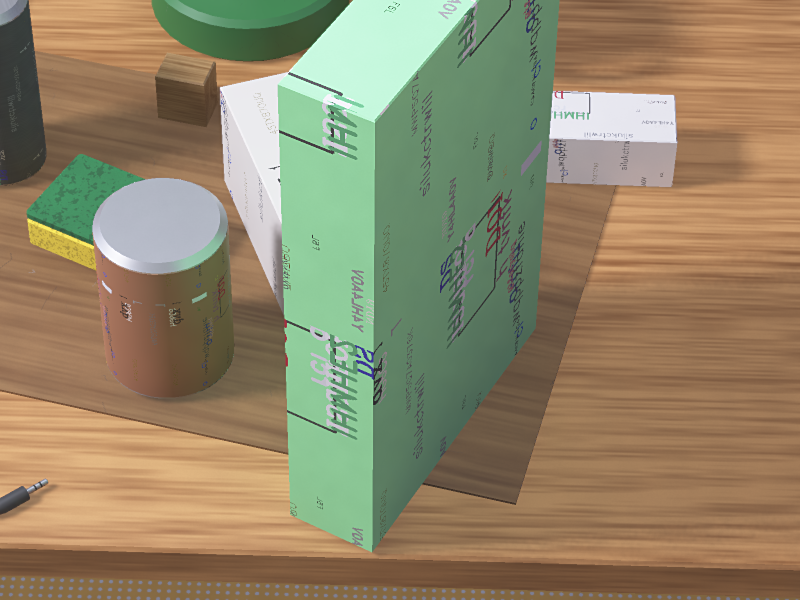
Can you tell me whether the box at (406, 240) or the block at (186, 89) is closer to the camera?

The box.

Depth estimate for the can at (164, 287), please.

1.41m.

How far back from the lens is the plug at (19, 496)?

1.42m.

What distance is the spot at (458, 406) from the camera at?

1.44m.

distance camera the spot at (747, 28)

1.71m.

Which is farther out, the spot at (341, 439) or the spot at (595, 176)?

The spot at (595, 176).

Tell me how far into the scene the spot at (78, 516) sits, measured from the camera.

1.42m.

